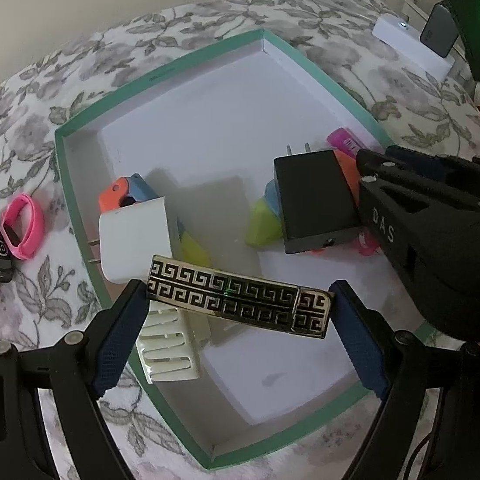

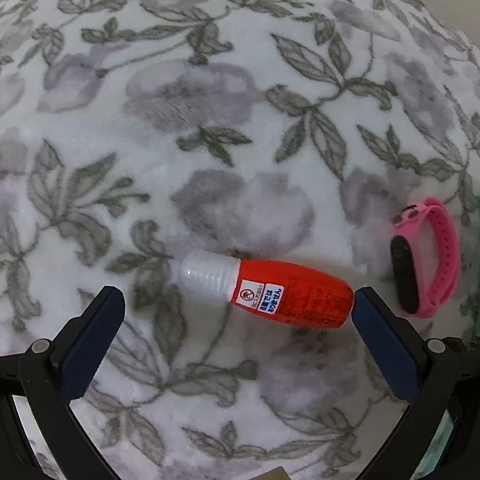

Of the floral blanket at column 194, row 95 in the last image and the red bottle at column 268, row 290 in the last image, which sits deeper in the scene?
floral blanket
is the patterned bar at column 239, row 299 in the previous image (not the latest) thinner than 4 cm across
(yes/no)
yes
